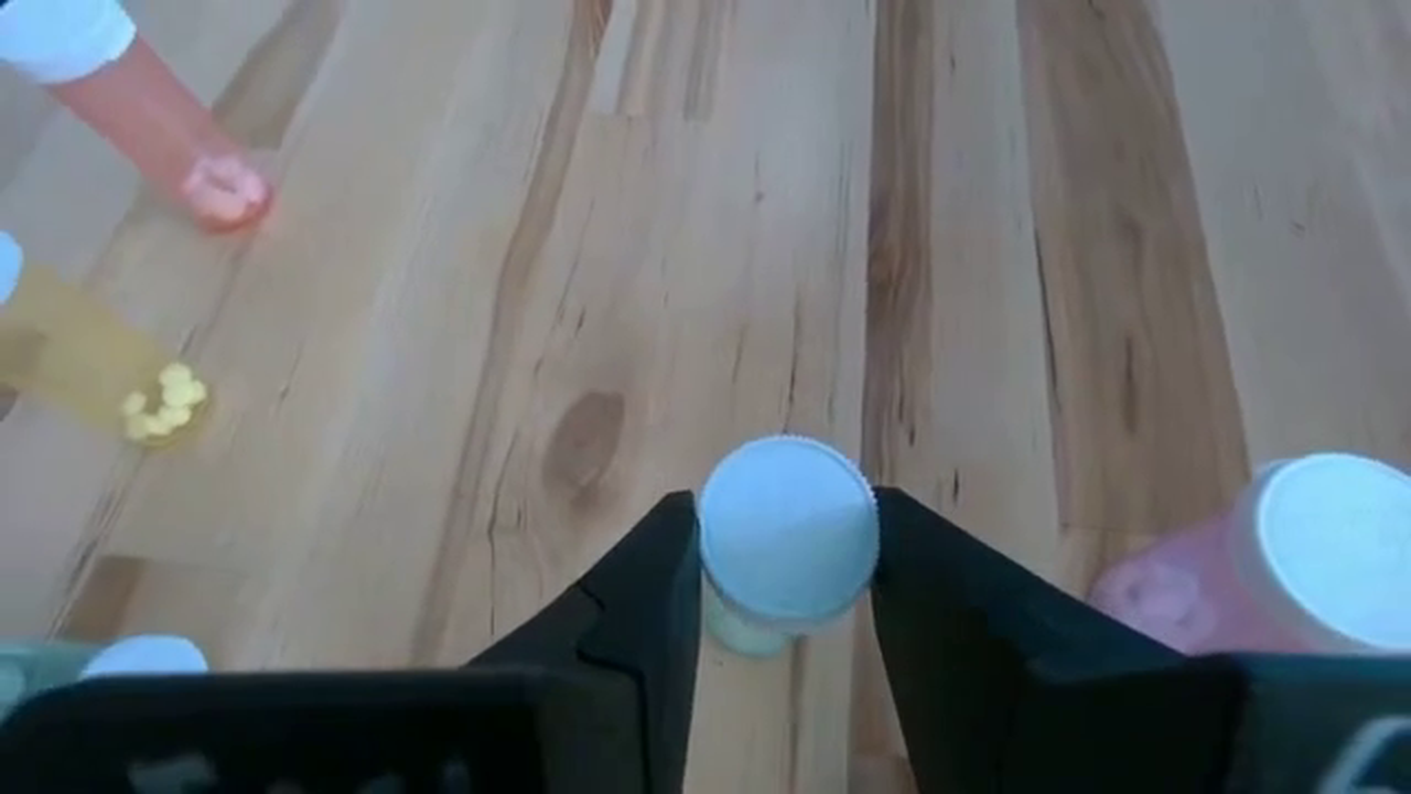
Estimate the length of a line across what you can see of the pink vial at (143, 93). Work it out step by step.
Physical size ~ 2.3 cm
Edges: (107, 137), (166, 66)
Size in pixels = sqrt((166 - 107)**2 + (137 - 66)**2) = 92 px
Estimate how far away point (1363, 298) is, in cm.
18.0
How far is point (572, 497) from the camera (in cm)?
16.8
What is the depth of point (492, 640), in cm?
15.5
